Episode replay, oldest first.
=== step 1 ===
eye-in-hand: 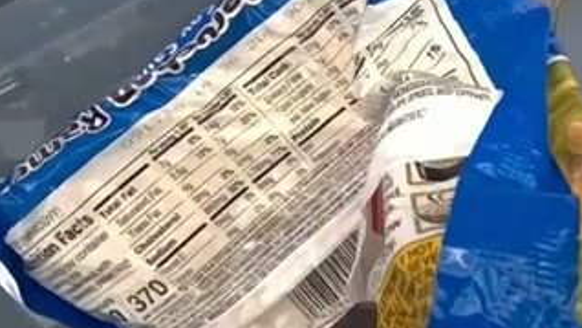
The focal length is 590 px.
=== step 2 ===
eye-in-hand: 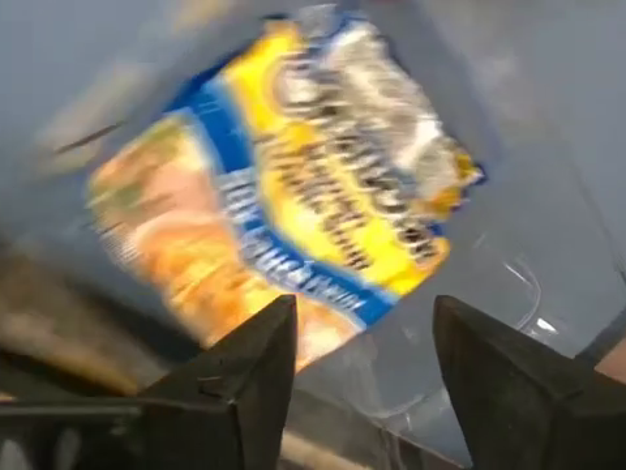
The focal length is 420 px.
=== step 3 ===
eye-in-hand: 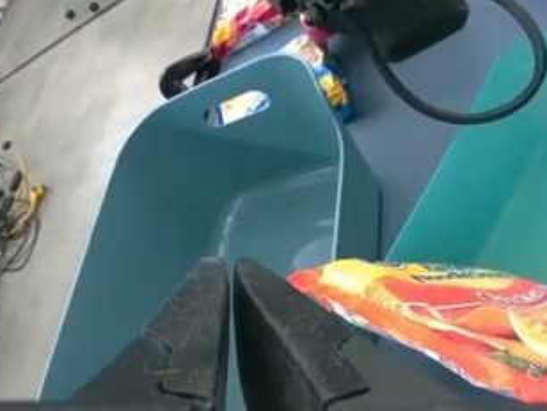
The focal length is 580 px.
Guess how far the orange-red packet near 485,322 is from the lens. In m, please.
0.242 m

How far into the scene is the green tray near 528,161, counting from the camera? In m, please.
0.376 m

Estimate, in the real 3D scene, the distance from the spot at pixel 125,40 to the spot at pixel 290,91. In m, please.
2.991 m

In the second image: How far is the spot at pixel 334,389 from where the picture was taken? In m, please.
0.271 m

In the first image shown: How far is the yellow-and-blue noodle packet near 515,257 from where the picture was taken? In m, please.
0.065 m

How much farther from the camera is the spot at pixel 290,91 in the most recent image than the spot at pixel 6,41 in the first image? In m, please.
0.220 m

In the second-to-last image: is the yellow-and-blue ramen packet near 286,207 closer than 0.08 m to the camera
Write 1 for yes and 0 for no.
0

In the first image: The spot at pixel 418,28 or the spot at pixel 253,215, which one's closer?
the spot at pixel 418,28

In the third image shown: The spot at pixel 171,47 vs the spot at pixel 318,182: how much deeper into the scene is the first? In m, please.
2.247 m

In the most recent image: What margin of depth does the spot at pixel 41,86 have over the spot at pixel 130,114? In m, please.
0.972 m

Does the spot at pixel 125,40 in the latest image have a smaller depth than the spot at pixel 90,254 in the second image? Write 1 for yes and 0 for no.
0

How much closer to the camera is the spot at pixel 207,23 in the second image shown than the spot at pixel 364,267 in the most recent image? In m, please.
0.081 m

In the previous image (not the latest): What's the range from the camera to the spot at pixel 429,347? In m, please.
0.268 m

